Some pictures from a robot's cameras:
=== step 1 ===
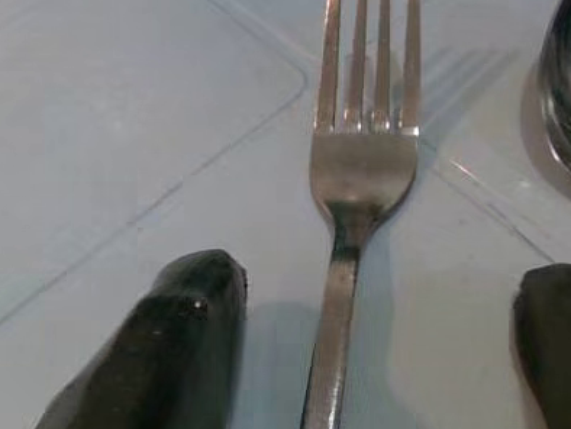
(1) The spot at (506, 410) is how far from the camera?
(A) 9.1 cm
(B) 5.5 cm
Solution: (A)
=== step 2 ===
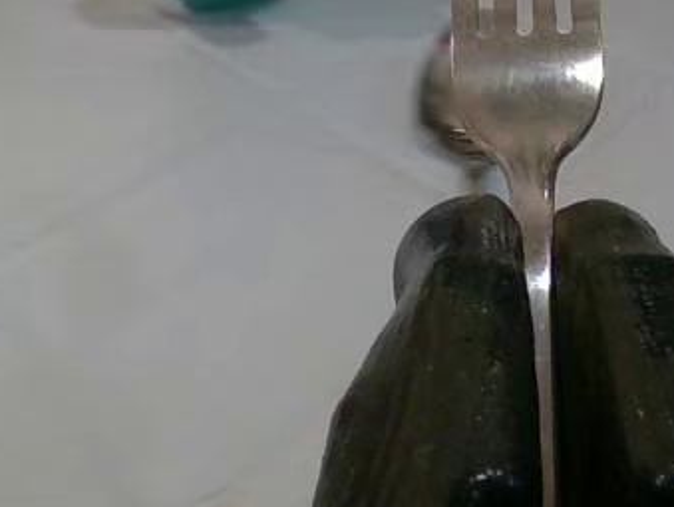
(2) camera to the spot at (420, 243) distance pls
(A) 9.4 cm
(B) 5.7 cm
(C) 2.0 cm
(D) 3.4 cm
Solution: (A)
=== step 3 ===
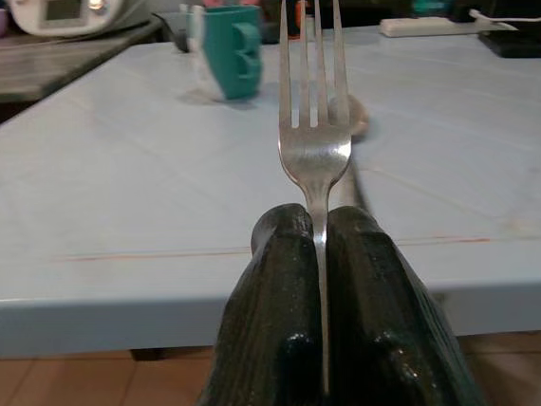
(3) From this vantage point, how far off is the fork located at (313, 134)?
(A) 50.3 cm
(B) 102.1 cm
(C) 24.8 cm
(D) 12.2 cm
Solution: (D)
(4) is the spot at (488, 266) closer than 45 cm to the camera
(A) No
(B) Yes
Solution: (B)
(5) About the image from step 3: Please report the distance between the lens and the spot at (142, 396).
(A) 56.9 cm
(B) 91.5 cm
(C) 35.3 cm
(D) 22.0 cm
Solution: (B)
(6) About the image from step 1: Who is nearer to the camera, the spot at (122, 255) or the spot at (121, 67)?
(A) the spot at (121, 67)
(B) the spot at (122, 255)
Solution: (B)
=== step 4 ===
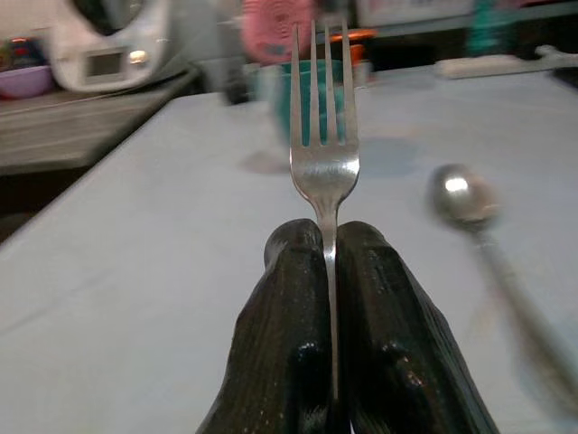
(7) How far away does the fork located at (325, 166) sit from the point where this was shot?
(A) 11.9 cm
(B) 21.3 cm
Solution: (A)
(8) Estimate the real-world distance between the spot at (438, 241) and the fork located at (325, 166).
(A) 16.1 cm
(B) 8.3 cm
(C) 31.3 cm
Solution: (A)
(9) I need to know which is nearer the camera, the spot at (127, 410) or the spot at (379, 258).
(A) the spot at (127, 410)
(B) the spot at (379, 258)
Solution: (B)
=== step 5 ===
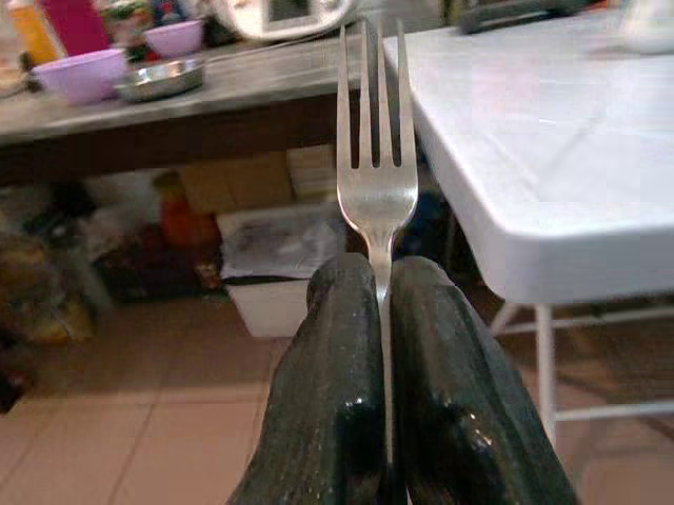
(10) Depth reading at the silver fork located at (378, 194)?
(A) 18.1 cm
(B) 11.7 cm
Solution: (B)
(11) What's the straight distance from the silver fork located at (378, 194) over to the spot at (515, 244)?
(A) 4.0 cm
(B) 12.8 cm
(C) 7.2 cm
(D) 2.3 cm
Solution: (B)
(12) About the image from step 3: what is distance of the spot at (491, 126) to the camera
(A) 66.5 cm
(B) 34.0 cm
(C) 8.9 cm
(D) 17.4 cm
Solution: (B)
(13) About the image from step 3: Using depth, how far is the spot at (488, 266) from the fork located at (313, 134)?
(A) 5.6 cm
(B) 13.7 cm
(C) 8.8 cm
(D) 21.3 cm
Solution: (B)
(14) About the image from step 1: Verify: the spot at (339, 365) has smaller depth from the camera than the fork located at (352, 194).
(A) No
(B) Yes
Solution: (B)
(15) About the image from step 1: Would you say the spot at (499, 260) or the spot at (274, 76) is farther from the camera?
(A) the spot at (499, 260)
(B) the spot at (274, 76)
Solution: (B)
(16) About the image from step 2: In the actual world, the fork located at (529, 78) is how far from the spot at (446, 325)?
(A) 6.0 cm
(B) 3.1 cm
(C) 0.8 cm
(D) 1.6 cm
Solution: (A)
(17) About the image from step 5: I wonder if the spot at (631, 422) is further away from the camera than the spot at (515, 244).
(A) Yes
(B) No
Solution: (A)
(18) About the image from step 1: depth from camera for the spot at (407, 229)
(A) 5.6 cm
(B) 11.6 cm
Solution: (B)
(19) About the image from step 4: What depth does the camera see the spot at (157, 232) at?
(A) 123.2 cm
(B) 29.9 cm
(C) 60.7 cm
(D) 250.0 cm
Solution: (B)
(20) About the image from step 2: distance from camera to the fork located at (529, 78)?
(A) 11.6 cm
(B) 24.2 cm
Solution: (A)
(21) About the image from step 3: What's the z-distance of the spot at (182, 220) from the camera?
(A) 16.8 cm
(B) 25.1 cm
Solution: (B)
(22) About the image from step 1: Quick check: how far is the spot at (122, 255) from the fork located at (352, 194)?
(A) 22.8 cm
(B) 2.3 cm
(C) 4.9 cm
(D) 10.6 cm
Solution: (C)
